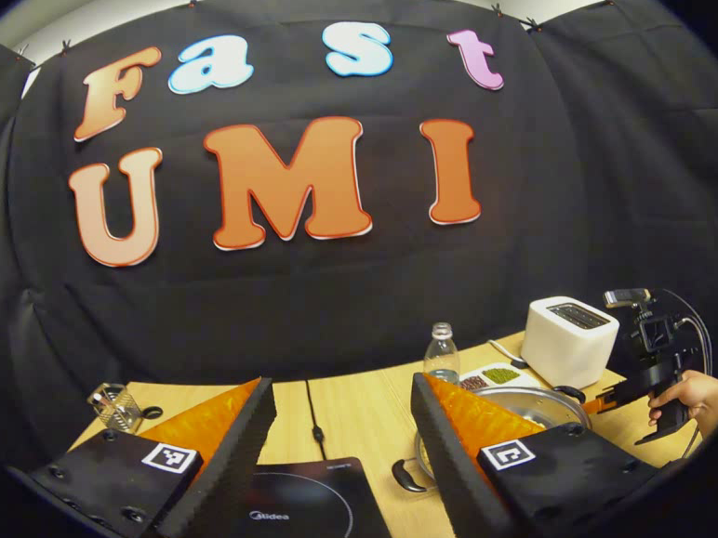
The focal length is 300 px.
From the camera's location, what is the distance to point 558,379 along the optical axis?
449 mm

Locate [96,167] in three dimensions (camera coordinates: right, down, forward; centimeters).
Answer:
(-62.1, -25.9, 44.6)

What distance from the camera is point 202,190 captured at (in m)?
0.519

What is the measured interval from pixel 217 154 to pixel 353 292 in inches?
17.38

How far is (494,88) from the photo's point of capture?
0.623m

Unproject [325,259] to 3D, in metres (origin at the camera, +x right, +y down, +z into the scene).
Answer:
(-0.068, -0.021, 0.602)

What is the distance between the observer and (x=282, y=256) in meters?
0.582

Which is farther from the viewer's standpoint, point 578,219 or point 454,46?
point 578,219

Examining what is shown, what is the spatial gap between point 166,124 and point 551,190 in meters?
1.025

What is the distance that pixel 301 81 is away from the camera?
52.2 centimetres

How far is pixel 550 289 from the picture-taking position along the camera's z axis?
76.6cm

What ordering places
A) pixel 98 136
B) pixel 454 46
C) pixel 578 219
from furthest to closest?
pixel 578 219, pixel 454 46, pixel 98 136

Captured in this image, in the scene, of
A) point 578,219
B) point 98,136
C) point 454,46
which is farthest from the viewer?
point 578,219

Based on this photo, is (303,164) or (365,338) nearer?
(303,164)

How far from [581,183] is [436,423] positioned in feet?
3.377

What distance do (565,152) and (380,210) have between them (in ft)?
2.276

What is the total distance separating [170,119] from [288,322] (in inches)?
23.36

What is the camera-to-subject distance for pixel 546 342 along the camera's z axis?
496 mm

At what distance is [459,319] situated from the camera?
712 millimetres

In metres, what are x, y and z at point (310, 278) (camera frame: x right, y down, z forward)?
(-0.101, 0.023, 0.606)

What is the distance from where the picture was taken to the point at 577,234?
751 millimetres

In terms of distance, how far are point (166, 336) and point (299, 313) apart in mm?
339

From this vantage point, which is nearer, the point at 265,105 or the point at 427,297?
the point at 265,105
